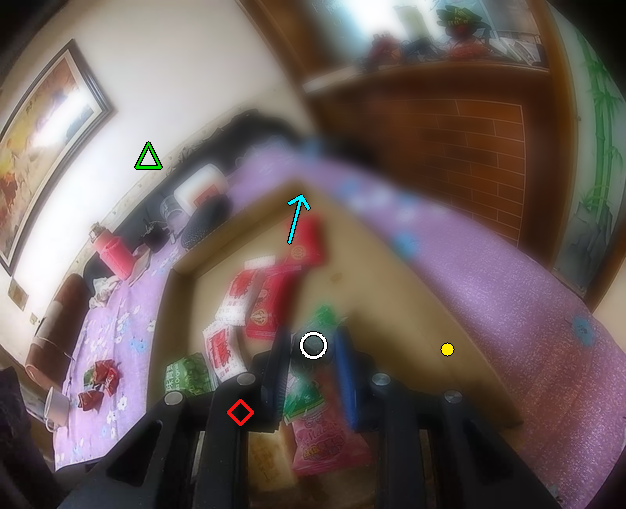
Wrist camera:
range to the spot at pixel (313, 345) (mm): 113
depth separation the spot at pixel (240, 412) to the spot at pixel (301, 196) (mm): 223
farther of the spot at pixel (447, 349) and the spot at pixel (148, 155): spot at pixel (148, 155)
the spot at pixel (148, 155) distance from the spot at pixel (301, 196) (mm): 1643
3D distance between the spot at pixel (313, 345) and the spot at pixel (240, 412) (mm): 55
